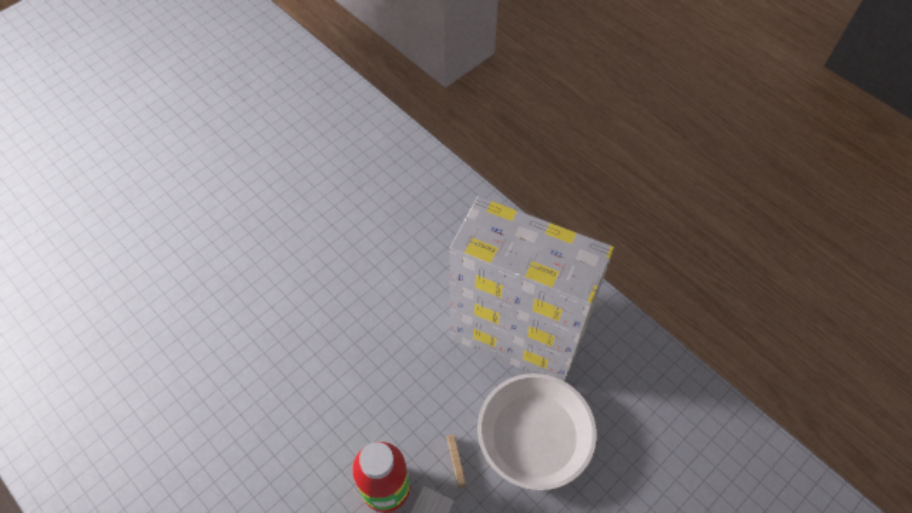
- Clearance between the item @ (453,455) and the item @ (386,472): 4.7 centimetres
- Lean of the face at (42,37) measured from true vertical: 90 deg
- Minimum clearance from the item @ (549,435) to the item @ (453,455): 2.6 centimetres
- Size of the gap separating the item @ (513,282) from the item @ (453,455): 10.2 centimetres
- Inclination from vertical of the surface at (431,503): 90 deg
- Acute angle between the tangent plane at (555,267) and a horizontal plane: 0 deg
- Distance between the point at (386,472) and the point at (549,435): 19.8 centimetres
